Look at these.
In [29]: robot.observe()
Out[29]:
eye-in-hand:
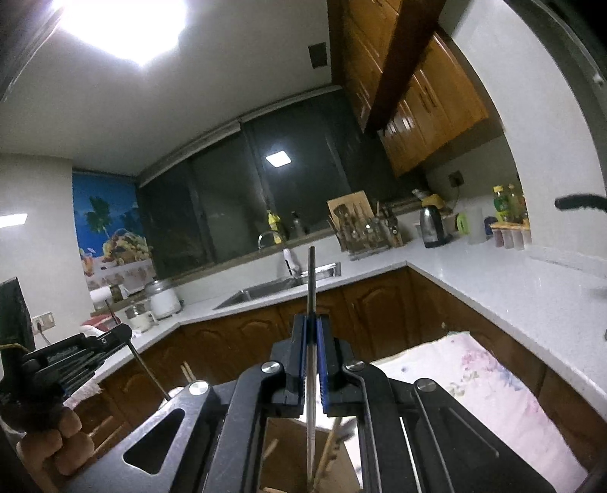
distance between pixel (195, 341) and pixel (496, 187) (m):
1.87
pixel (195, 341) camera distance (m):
1.32
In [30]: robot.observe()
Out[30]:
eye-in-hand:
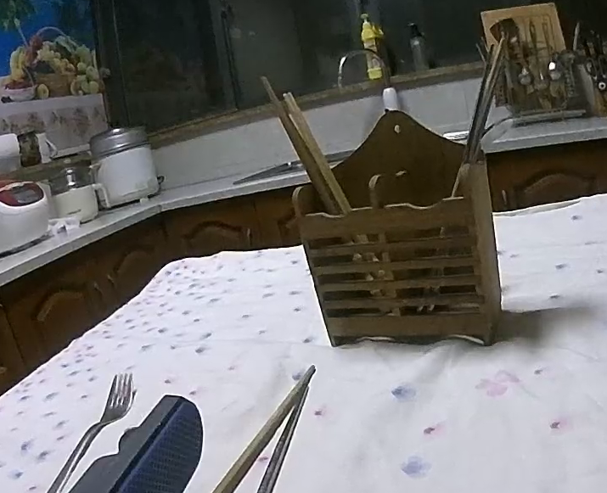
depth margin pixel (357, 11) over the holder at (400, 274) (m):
1.61
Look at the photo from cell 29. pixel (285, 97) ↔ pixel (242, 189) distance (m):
0.92
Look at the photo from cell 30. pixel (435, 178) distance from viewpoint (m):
0.42
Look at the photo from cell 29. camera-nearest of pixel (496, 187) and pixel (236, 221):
pixel (496, 187)
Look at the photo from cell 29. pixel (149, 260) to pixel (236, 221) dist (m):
1.03
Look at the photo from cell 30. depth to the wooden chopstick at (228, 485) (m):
0.29
